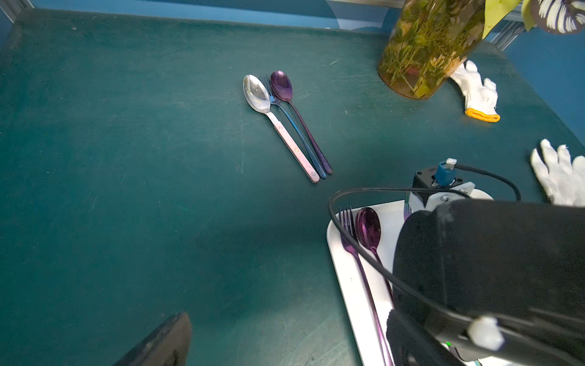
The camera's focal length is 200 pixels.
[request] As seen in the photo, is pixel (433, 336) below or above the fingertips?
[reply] below
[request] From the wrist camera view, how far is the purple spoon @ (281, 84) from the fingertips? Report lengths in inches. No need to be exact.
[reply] 14
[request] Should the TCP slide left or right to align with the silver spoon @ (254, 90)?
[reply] left
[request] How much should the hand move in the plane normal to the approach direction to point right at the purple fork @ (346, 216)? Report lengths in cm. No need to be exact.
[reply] right 8; down 7
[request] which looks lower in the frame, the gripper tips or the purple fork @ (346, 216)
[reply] the gripper tips
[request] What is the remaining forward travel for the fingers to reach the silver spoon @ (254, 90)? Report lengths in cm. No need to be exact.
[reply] 31
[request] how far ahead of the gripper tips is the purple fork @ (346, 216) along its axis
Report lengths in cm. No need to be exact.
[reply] 18
